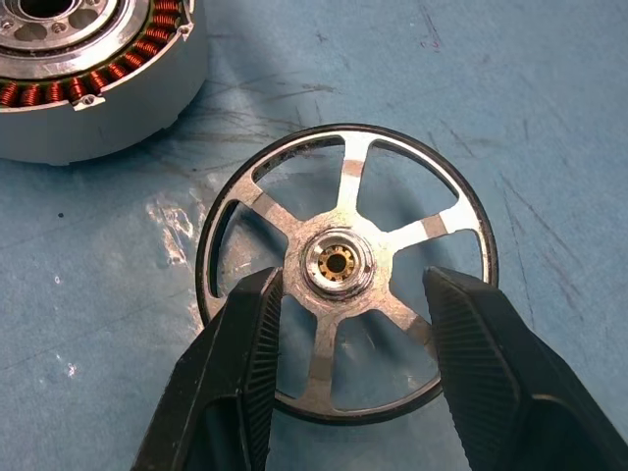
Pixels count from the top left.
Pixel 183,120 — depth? The range from the camera to pixel 183,120 is 5.5 inches.
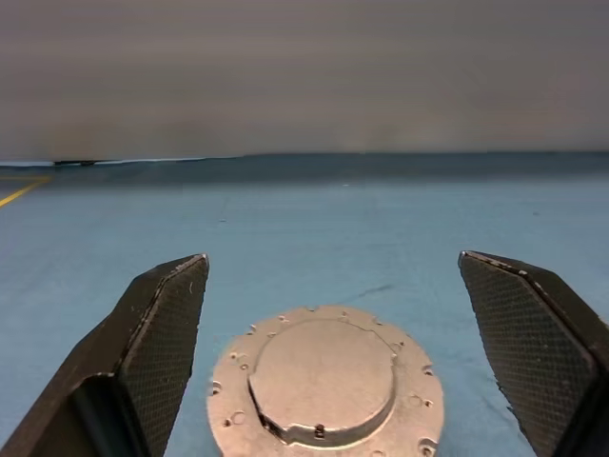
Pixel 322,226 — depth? The range from the camera to pixel 322,226 is 17.2 inches.
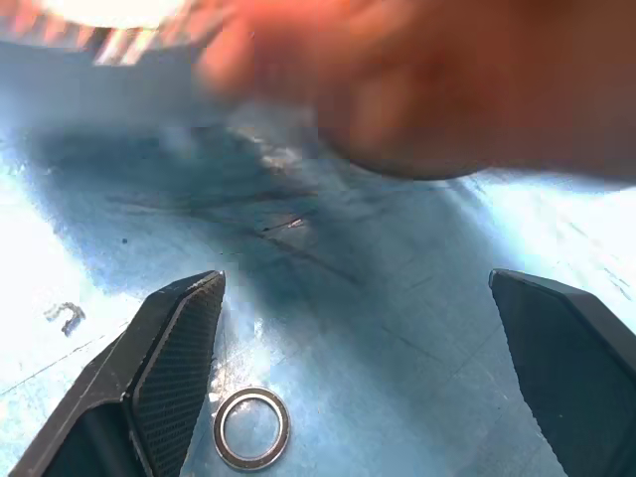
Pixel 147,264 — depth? The range from the camera to pixel 147,264 is 4.5 inches.
